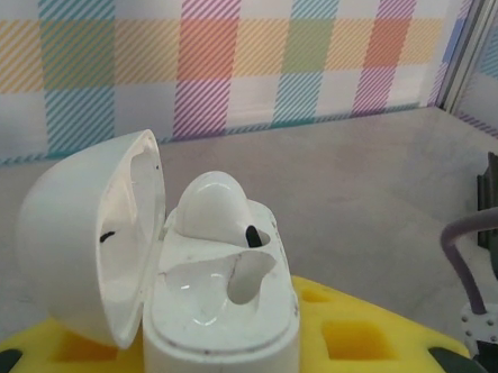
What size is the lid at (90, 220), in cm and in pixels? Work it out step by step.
Physical size ≈ 2.8 cm
Edge pixels: (66, 325), (110, 140)
Size in the image = √((110 - 66)² + (325 - 140)²) = 190 px
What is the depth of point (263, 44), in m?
0.657
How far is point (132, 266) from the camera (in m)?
0.065
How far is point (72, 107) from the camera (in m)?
0.566
